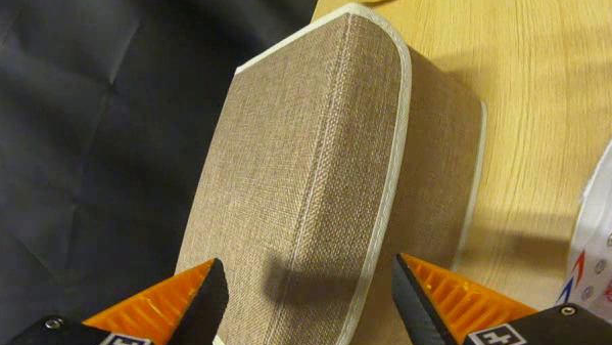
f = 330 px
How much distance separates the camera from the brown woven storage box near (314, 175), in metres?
0.168 m from the camera.
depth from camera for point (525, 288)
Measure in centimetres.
Maybe 21.1 cm.
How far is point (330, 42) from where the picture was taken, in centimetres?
Approximately 18.4 cm.
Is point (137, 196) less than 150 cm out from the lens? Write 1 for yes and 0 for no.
1
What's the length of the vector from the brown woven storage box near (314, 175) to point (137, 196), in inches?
approx 30.9 in
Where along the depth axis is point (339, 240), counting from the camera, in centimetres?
Its depth is about 17.2 cm.
